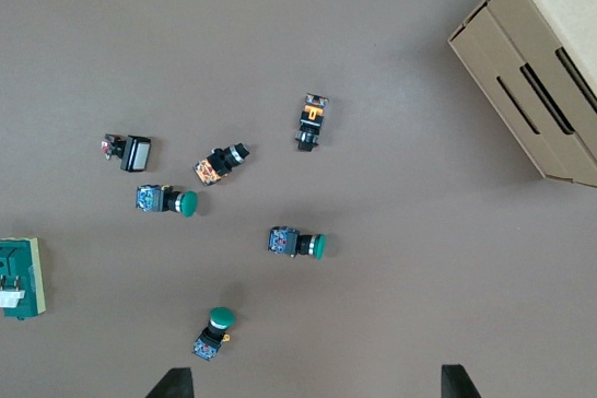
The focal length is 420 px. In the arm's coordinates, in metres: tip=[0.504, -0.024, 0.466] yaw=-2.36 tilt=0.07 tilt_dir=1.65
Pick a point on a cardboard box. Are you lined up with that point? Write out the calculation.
Cardboard box: pixel (575, 47)
Where the gripper would land: (350, 205)
Error right in the image ~ 0.192 m
Error up in the image ~ 0.165 m
Image right, in the arm's axes = (cos(yaw), sin(yaw)) = (cos(-2.36), sin(-2.36)) = (-0.710, -0.704)
Image up, in the arm's axes = (-sin(yaw), cos(yaw)) = (0.704, -0.710)
Move = error right * image right + error up * image up = 0.192 * (-0.710, -0.704) + 0.165 * (0.704, -0.710) = (-0.020, -0.252) m
New position = tip + move = (0.504, -0.024) + (-0.020, -0.252) = (0.484, -0.276) m
Length of the move = sqrt((-0.020)**2 + (-0.252)**2) = 0.253 m
Lined up (within 0.02 m)? 0.253 >= 0.02, so no
